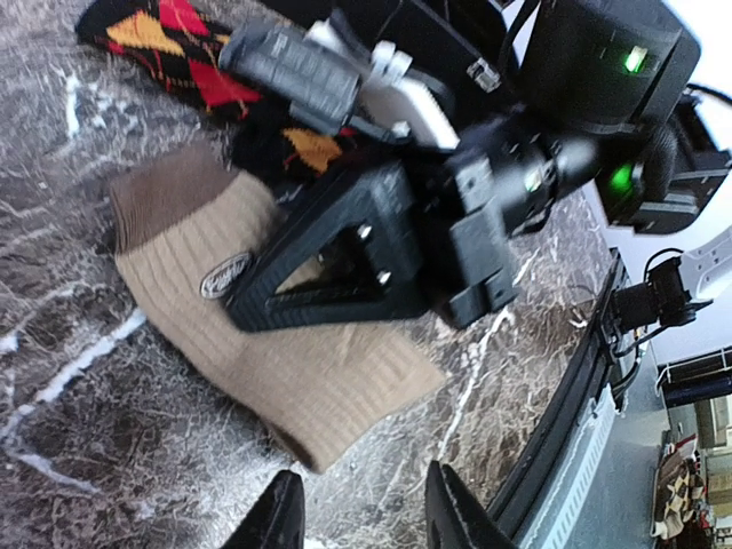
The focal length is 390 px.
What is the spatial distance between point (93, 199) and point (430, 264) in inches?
5.75

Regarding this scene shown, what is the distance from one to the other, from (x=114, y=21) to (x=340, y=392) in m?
0.23

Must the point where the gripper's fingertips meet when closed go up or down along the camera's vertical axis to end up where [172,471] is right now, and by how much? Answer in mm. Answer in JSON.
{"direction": "down", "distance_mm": 23}

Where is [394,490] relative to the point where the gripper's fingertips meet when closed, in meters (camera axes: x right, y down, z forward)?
(0.018, 0.061, 0.097)

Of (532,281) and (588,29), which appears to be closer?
(588,29)

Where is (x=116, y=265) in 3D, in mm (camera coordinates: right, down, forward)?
(-99, -4, 141)

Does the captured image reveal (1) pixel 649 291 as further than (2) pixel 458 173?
Yes

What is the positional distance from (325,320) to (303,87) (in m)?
0.09

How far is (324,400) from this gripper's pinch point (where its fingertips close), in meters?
0.07

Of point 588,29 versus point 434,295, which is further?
point 434,295

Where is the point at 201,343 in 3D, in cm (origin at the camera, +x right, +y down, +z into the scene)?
(-6.1, 2.7, 14.6)

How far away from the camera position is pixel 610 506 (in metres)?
0.35

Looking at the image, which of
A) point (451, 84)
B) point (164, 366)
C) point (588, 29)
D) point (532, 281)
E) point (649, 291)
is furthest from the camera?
point (649, 291)

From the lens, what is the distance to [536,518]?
0.25m

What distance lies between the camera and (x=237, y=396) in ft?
0.49

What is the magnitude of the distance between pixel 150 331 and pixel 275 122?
0.405ft

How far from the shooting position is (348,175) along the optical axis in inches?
5.79

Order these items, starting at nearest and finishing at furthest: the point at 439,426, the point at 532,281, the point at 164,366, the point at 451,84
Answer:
the point at 164,366 → the point at 439,426 → the point at 451,84 → the point at 532,281

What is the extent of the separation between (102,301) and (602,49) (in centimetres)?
21.2

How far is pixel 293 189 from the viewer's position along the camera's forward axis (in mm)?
210

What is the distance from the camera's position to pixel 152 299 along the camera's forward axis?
0.458 feet

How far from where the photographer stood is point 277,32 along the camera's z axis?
115 millimetres

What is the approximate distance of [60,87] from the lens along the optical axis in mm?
139

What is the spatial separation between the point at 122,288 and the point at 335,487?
132 millimetres

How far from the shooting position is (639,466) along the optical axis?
44.4 centimetres

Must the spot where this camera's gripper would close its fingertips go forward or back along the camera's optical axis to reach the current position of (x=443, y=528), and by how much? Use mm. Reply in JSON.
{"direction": "back", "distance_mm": 18}

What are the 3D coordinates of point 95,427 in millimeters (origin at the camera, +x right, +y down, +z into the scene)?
(-98, 57, 117)
